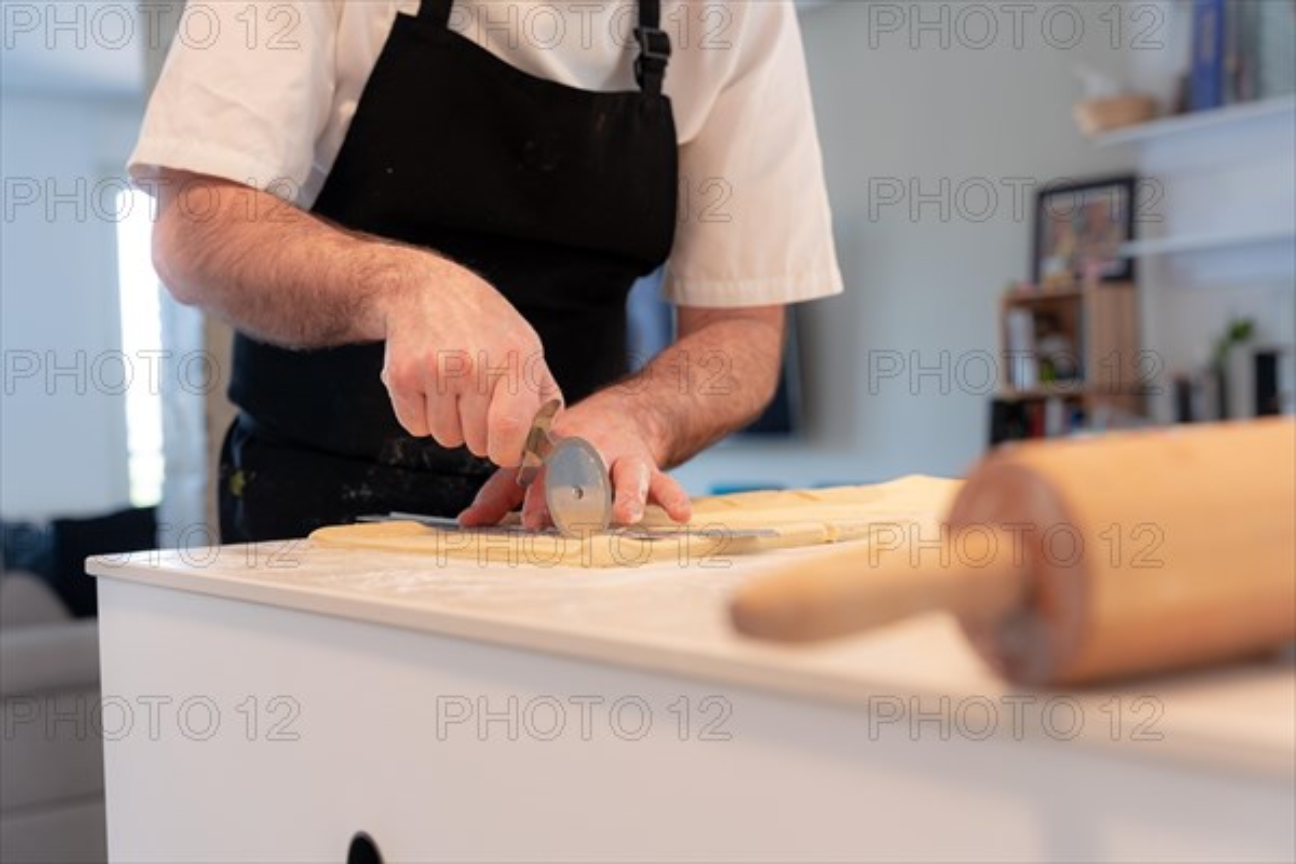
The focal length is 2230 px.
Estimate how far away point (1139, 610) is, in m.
0.778
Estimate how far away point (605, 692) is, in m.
0.923
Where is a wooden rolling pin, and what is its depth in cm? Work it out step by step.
Location: (1083, 558)
Opposite edges: (733, 614), (1294, 523)
Size in the image = sqrt((1294 - 733)^2 + (614 - 523)^2) = 568 px
True size ≈ 20.0 cm
Depth = focal length * true size / size in the image = 2230 * 20.0 / 568 = 78.5 cm
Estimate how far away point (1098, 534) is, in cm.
77.4
